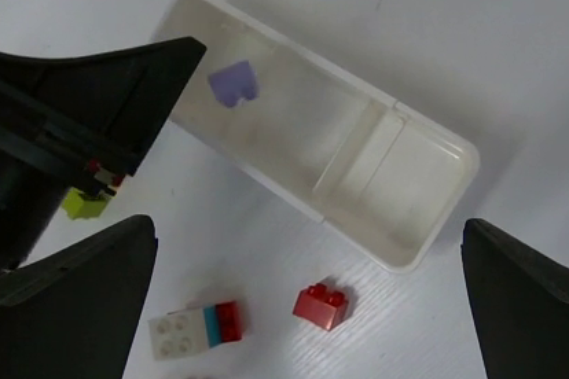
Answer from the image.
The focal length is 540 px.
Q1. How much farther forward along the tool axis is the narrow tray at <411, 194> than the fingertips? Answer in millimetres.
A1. approximately 166 millimetres

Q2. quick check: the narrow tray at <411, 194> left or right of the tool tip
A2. right

